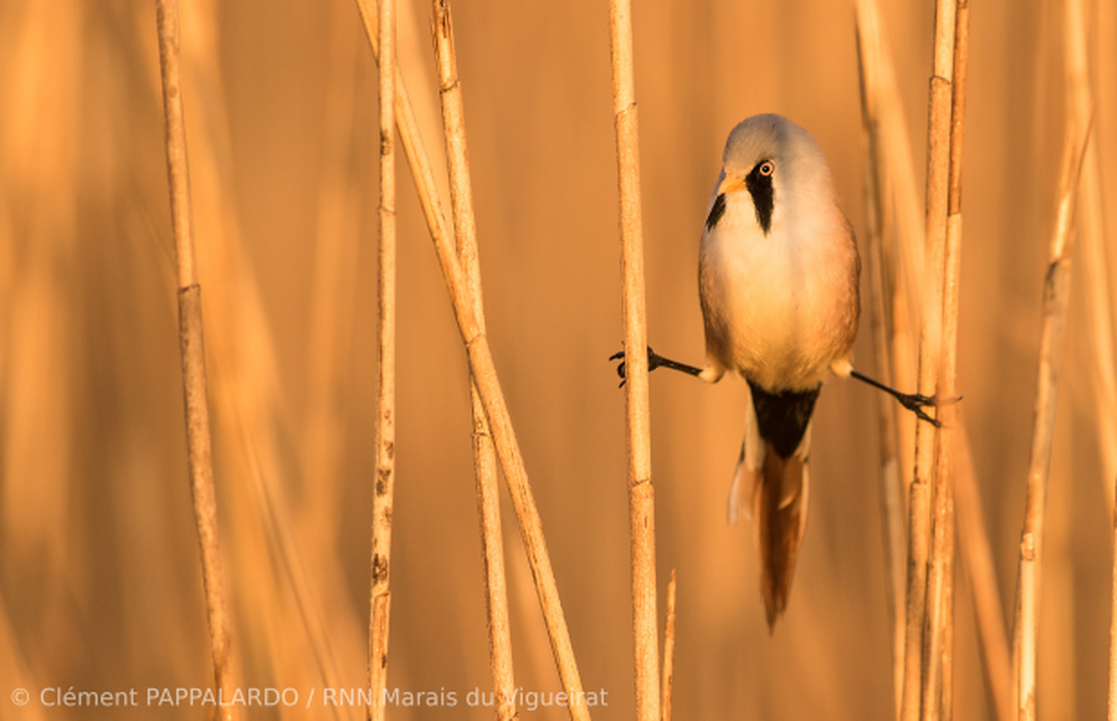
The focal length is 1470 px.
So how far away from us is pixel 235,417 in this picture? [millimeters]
430 mm.
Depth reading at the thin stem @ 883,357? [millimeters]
427 mm.
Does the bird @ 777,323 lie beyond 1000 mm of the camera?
No.
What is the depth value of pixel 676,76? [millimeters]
545 mm.
